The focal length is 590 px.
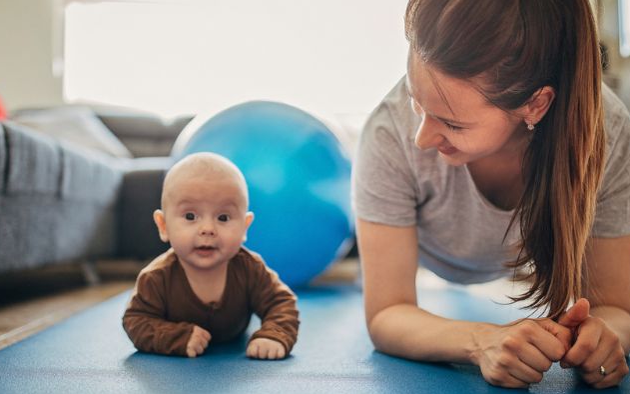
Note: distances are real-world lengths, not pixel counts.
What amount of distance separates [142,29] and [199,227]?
12.2ft

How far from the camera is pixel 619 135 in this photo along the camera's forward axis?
0.94 m

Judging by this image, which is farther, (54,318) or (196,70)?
(196,70)

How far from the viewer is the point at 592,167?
0.83 metres

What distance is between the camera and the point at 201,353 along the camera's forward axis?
1.05 meters

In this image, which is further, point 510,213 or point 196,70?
point 196,70

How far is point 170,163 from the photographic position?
2.21 metres

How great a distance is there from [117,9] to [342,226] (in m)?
3.22

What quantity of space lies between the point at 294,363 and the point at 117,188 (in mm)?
1858

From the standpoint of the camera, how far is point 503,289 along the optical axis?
2486mm

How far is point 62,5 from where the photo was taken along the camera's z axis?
4.29m

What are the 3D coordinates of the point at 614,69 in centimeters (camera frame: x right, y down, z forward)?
(129, -55, 253)

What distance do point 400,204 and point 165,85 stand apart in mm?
3691

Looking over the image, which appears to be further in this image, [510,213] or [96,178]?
[96,178]

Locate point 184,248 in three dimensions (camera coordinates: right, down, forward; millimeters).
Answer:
(-232, 92, 1048)

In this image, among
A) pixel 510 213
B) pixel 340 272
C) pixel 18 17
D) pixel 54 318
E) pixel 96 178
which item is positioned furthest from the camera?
pixel 18 17

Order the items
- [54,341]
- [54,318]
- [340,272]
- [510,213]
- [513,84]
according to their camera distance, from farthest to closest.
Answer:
[340,272]
[54,318]
[54,341]
[510,213]
[513,84]

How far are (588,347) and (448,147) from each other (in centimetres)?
33

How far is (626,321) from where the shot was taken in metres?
0.94

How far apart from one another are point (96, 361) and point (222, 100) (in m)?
3.49

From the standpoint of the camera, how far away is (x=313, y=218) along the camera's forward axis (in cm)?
179

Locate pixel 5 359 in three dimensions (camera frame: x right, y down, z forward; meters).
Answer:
(-0.53, 0.28, 1.01)

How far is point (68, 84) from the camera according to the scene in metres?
4.29
